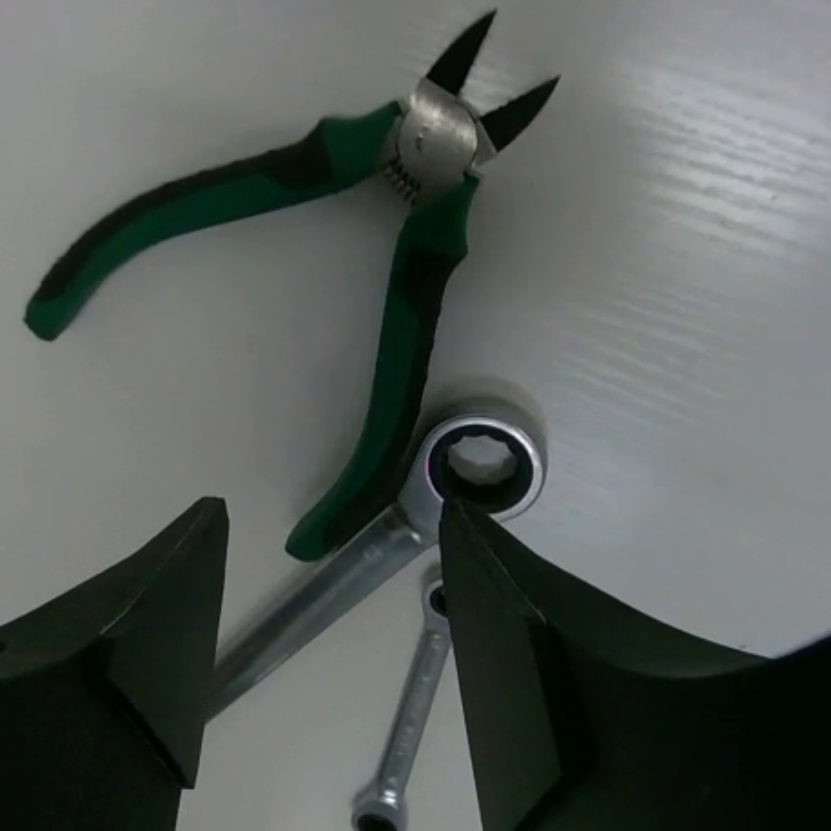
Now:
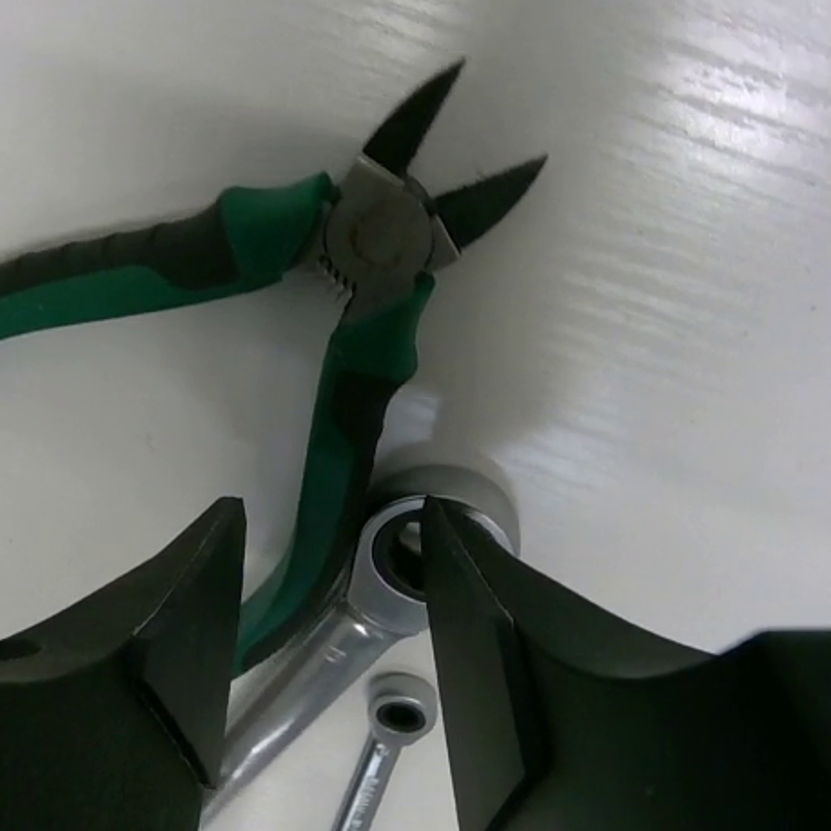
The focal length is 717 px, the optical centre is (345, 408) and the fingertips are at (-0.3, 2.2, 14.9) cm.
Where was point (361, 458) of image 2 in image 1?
[423, 336]
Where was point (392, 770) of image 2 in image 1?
[443, 668]
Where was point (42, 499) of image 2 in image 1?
[166, 400]
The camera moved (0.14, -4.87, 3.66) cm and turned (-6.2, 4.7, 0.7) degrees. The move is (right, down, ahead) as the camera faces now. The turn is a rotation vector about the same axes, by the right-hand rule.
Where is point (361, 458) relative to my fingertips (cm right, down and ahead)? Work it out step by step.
Same point in image 1: (423, 336)
Lens distortion: small
Corrected for the turn = (423, 336) rotated by (6.2, -4.7, -0.7) degrees = (363, 256)
Disparity in y = 256 − 458 = -202 px
Pixels from centre = 256 − 408 = -152 px
Depth = (focal length × move down − pixels from centre × move ahead) ÷ disparity = (717 × (-4.87) − (-152) × 3.66) ÷ (-202) = (-3491.79 − (-556.32)) ÷ (-202) = -2935.47 ÷ (-202) = 14.5 cm
Right of the camera = (x − centre x) × depth ÷ focal length = (361 − 345) × 14.5 ÷ 717 = 0.3 cm
Down from the camera = (y − centre y) × depth ÷ focal length = (458 − 408) × 14.5 ÷ 717 = 1.0 cm
From the fingertips = (right, down, depth) − fingertips = (0.3, 1.0, 14.5) − (-0.3, 2.2, 14.9) = (0.6, -1.2, -0.4) cm
Would closing now pinch that exact spot? maybe
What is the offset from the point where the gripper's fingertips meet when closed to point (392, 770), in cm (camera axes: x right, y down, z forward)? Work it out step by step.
Same point in image 1: (443, 668)
Lens distortion: small
Corrected for the turn = (443, 668) rotated by (6.2, -4.7, -0.7) degrees = (384, 581)
Disparity in y = 581 − 770 = -189 px
Pixels from centre = 581 − 408 = 173 px
Depth = (focal length × move down − pixels from centre × move ahead) ÷ disparity = (717 × (-4.87) − 173 × 3.66) ÷ (-189) = (-3491.79 − 633.18) ÷ (-189) = -4124.97 ÷ (-189) = 21.8 cm
Right of the camera = (x − centre x) × depth ÷ focal length = (392 − 345) × 21.8 ÷ 717 = 1.4 cm
Down from the camera = (y − centre y) × depth ÷ focal length = (770 − 408) × 21.8 ÷ 717 = 11.0 cm
From the fingertips = (right, down, depth) − fingertips = (1.4, 11.0, 21.8) − (-0.3, 2.2, 14.9) = (1.7, 8.8, 6.9) cm
Would closing now pinch that exact spot? no
